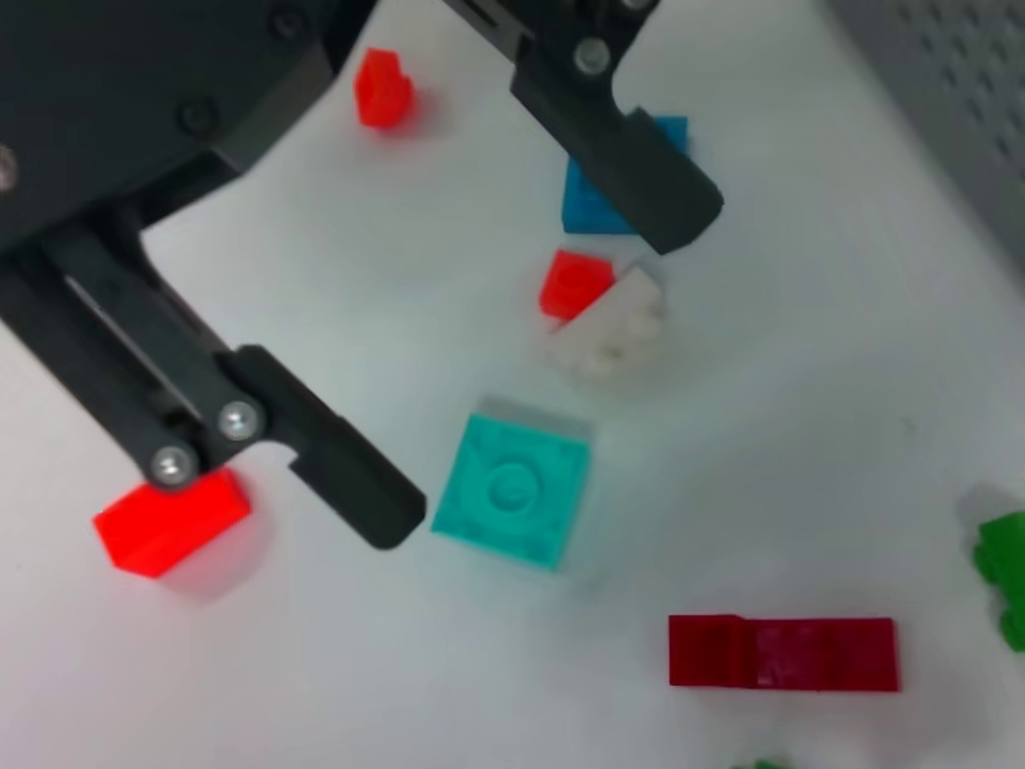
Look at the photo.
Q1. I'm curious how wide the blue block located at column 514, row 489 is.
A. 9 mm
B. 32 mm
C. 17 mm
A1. B

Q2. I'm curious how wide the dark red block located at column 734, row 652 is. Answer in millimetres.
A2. 15 mm

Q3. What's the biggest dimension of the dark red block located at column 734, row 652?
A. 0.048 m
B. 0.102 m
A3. A

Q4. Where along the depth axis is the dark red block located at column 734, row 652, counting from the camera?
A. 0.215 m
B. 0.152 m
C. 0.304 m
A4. A

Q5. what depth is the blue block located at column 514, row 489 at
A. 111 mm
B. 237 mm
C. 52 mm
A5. B

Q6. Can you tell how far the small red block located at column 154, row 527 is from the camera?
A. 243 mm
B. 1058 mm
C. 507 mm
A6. A

